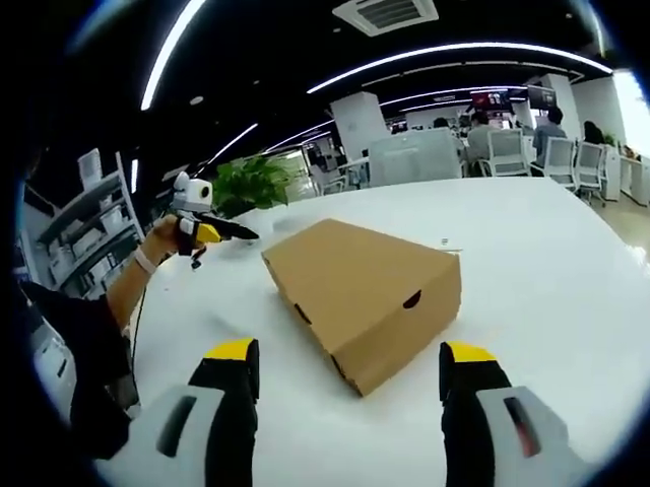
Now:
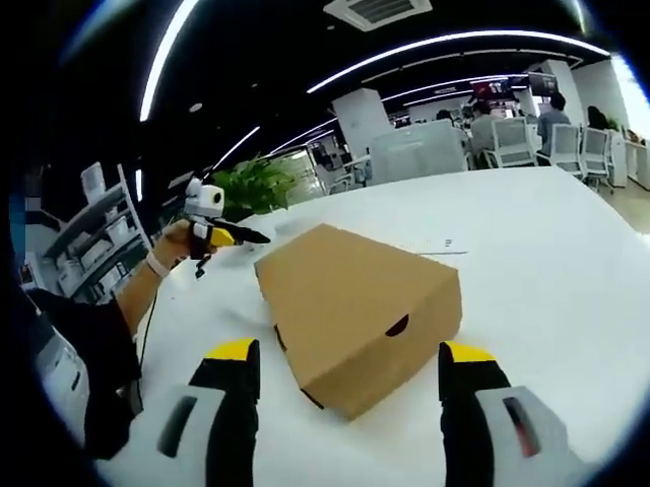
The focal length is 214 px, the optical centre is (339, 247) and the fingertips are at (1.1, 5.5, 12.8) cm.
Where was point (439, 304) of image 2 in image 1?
[443, 286]
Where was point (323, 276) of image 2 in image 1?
[336, 262]
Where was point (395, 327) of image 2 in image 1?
[410, 300]
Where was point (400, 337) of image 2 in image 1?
[414, 310]
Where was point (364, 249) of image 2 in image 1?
[370, 240]
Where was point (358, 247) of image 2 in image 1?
[364, 238]
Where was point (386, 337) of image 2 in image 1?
[403, 309]
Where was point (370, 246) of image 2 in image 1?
[376, 237]
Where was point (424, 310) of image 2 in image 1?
[431, 290]
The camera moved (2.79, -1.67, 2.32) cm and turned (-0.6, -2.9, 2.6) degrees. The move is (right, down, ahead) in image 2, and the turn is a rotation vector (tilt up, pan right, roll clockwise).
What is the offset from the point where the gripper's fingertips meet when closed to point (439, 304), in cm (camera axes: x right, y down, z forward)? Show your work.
In image 1: (443, 286)
Lens distortion: too large to triangulate
Estimated depth: about 15.7 cm
Right of the camera: about 8.1 cm
Down from the camera: about 4.7 cm
From the fingertips = (right, down, depth) - fingertips = (8.1, 4.7, 15.7) - (1.1, 5.5, 12.8) = (7.0, -0.8, 2.9) cm
Between the fingers? no
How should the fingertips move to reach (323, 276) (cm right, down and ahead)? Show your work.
In image 1: (336, 262)
Lens distortion: small
With the camera's turn undone = (336, 262) rotated by (0.6, 2.9, -2.6) degrees = (347, 260)
Shift in x = 347 - 323 = 24 px
Pixels from centre = 347 - 339 = 8 px
Depth = (focal length * move right - pixels from centre * move ahead) / shift = (214 * 2.79 - 8 * 2.32) / 24 = (597.06 - 18.56) / 24 = 578.5 / 24 = 24.1 cm
Right of the camera = (x - centre x) * depth / focal length = (323 - 339) * 24.1 / 214 = -1.8 cm
Down from the camera = (y - centre y) * depth / focal length = (276 - 247) * 24.1 / 214 = 3.3 cm
From the fingertips = (right, down, depth) - fingertips = (-1.8, 3.3, 24.1) - (1.1, 5.5, 12.8) = (-2.9, -2.2, 11.3) cm
Between the fingers? no
